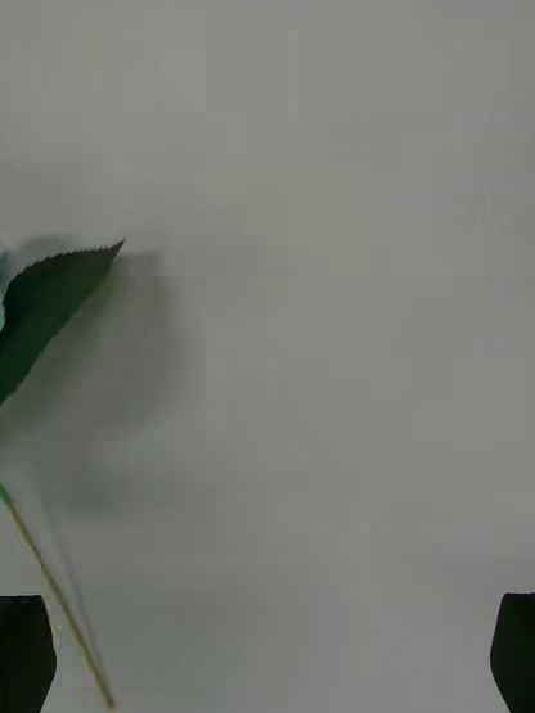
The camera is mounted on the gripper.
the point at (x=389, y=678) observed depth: 249mm
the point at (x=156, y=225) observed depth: 235mm
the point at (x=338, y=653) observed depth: 253mm
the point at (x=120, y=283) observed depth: 245mm
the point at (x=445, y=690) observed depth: 242mm
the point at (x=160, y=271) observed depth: 238mm
